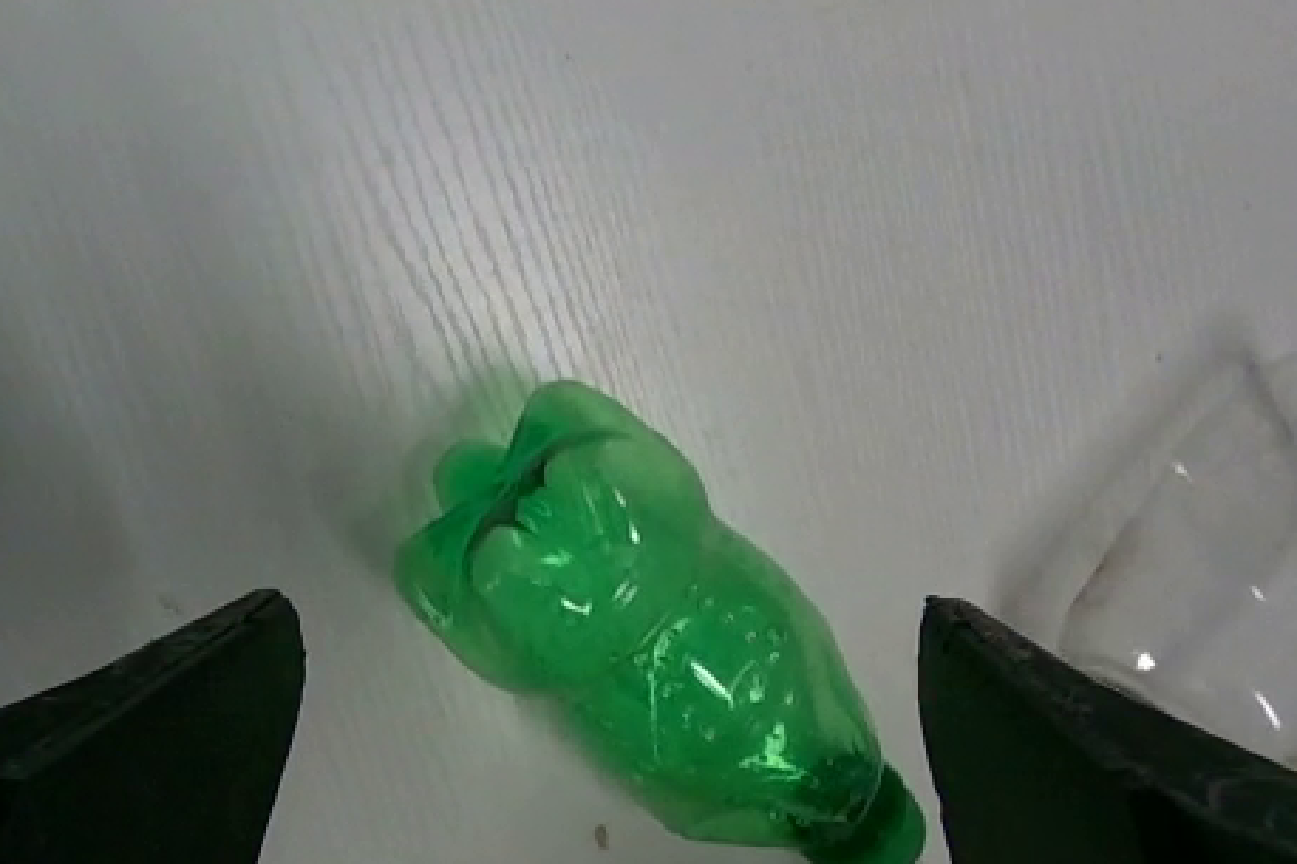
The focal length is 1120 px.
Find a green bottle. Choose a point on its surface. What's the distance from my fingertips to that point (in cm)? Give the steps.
Where the fingertips would meet: pixel (604, 620), depth: about 14.9 cm
Green bottle: pixel (581, 576), depth: about 21.0 cm
Ahead = object depth - fingertip depth = 21.0 - 14.9 = 6.1 cm
Right of the fingertips: about -0.6 cm
Down from the fingertips: about -0.1 cm
Distance = sqrt(ahead^2 + right^2 + down^2) = sqrt(6.1^2 + (-0.6)^2 + (-0.1)^2) = 6.1 cm
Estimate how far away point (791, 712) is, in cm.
24.4
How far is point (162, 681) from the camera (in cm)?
10.9
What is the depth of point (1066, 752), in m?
0.095
